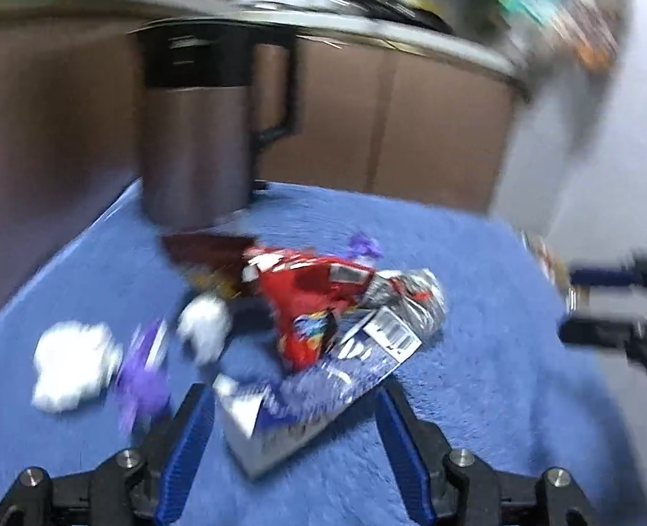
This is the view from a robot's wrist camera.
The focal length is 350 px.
Q: How much distance separates the camera from the red bag at pixel (306,302)? No need to be exact.
A: 223 millimeters.
Q: Which of the surface at (394,82) or the surface at (296,325) is the shorter distance from the camera?
A: The surface at (296,325).
Q: Camera-to-surface at (233,292) range? No need to be exact.
A: 239 millimeters.
Q: How far does the surface at (97,91) lie from the point of view of this shot? No need to be exact.
A: 338 millimeters.
Q: Need to know how much deeper the surface at (231,26) is than the surface at (424,477). No need to be exact.
A: 226 millimeters.
Q: The surface at (342,437) — depth? No need to be exact.
A: 193 millimeters.
Q: How far is the surface at (342,437) away from the surface at (424,477)? No need to be exact.
A: 137 millimeters.
